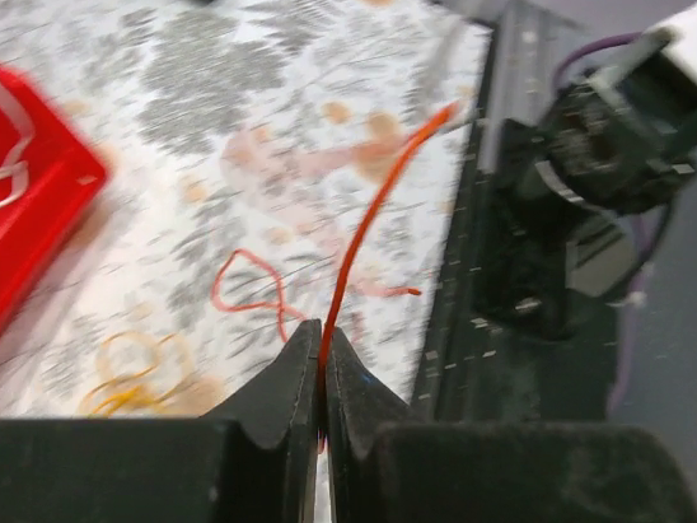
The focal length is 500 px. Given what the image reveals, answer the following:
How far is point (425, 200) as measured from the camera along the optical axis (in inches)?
15.15

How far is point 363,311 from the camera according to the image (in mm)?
325

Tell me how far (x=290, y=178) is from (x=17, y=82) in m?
0.173

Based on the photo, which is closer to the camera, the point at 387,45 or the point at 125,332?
the point at 125,332

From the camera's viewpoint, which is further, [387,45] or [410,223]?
[387,45]

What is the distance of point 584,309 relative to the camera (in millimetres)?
379

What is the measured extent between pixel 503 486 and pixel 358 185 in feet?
1.145

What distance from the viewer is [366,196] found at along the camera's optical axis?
370 millimetres

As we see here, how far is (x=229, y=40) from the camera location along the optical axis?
16.05 inches

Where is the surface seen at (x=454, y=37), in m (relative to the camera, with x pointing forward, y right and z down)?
(0.496, 0.104, -0.219)

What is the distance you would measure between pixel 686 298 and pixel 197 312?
15.21 inches

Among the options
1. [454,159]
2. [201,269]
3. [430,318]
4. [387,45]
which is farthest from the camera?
[387,45]

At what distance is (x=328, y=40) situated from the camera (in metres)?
0.442

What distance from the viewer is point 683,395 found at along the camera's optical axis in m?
0.367

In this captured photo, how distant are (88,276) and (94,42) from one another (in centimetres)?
19.6

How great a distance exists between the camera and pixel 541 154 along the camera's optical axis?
345 millimetres

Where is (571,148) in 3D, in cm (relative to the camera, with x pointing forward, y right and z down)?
(30.1, 13.2, -6.7)
